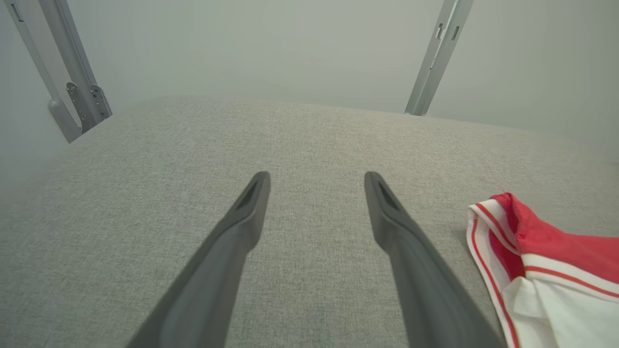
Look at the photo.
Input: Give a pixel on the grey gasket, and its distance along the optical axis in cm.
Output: No grey gasket in this image.
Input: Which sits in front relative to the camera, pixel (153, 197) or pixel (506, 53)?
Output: Pixel (153, 197).
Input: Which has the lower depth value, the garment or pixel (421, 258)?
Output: Pixel (421, 258).
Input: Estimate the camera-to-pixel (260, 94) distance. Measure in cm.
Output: Approx. 72.1 cm.
